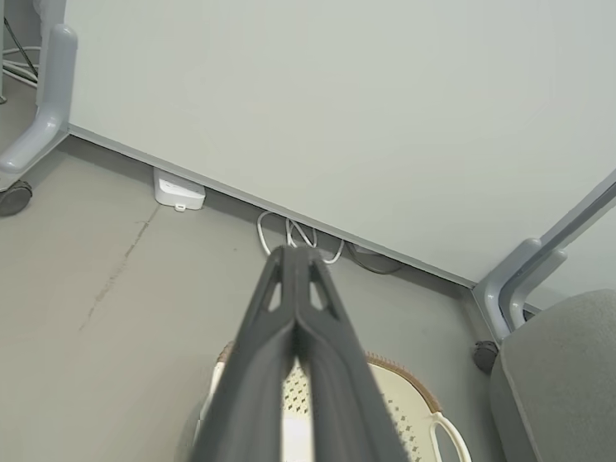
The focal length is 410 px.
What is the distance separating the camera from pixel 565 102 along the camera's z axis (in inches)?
26.14

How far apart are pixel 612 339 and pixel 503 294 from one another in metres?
0.405

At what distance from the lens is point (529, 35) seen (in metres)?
0.600

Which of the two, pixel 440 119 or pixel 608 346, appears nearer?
pixel 608 346

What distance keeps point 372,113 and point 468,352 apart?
0.553 metres

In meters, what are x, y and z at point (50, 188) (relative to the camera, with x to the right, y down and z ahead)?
(-0.445, -0.073, 0.687)

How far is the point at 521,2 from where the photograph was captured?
22.56 inches

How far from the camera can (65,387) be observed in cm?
47.9

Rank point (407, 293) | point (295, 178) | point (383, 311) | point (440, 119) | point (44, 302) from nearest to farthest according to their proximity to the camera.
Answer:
point (44, 302), point (440, 119), point (295, 178), point (383, 311), point (407, 293)

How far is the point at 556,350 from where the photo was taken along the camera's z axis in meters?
0.614

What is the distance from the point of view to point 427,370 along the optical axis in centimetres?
77.4

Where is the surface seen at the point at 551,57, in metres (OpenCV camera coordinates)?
(0.381, -0.271, 0.619)

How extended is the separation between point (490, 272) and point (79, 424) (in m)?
0.828

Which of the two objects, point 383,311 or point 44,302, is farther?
point 383,311

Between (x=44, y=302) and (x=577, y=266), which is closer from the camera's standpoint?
(x=44, y=302)

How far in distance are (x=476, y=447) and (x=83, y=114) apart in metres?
0.897

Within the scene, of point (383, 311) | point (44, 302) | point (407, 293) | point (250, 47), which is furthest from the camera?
point (407, 293)

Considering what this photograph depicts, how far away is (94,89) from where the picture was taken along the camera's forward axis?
66.7 cm

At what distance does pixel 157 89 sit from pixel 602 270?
100.3cm

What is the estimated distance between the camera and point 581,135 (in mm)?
699

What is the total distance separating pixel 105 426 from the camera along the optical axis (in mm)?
468

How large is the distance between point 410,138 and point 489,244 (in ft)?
1.050

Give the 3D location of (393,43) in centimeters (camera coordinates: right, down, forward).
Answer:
(13.1, -28.7, 61.2)
